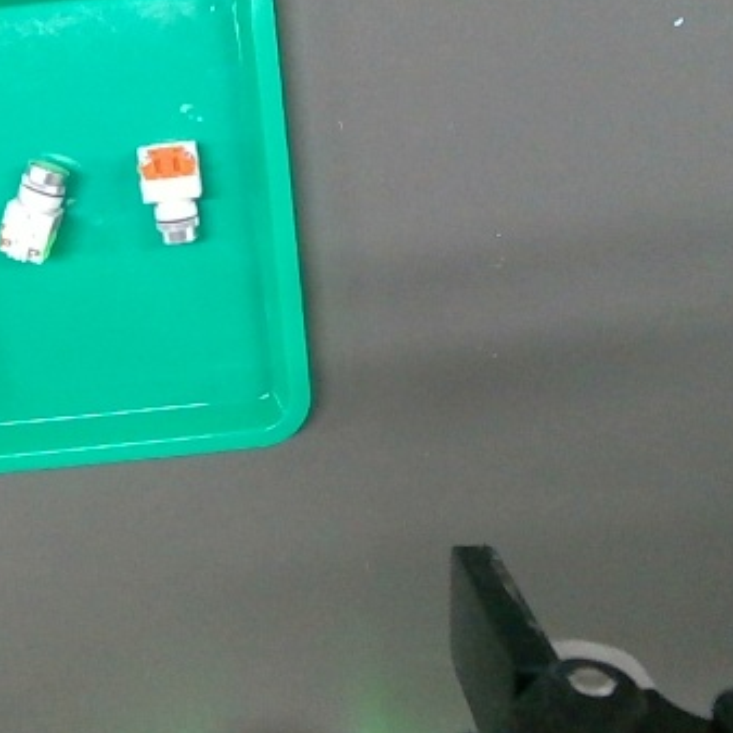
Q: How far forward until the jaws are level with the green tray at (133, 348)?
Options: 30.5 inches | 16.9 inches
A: 16.9 inches
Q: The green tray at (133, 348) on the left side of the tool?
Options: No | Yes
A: Yes
